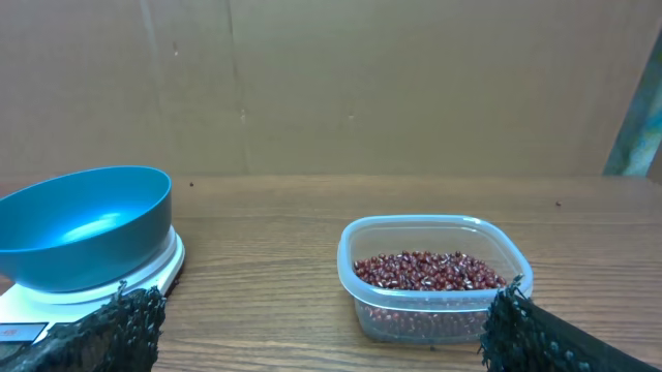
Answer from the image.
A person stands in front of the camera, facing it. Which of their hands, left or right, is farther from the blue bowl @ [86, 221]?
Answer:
left
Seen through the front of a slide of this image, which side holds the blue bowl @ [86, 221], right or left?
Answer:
left
